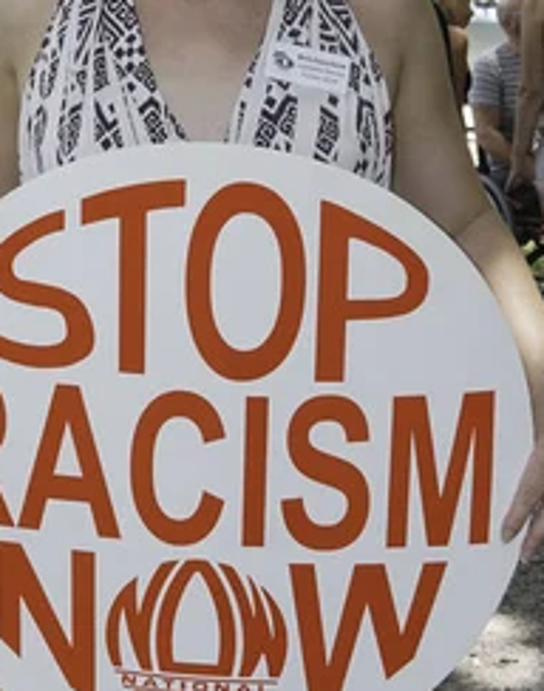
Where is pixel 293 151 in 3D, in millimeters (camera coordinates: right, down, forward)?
(24, -216, 2061)

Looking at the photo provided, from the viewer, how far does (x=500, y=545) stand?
2.02 m

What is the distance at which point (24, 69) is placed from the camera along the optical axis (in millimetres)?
2240

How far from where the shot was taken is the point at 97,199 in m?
1.96

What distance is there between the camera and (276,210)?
1938 millimetres

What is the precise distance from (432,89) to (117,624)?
0.73 m

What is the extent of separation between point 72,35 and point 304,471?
0.59 meters

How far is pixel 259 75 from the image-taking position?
209 centimetres

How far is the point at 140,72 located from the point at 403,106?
1.06 feet

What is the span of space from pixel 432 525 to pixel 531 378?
21cm

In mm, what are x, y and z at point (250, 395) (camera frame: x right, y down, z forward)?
(-23, 52, 1967)

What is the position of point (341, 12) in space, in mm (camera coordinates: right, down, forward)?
(81, -387, 2146)

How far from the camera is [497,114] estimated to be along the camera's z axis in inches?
323

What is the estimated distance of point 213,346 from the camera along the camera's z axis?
6.43 feet

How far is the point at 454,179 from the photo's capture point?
2.23 m

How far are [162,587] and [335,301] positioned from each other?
37 centimetres

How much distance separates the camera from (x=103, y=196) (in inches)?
77.1

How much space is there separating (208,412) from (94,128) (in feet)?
1.20
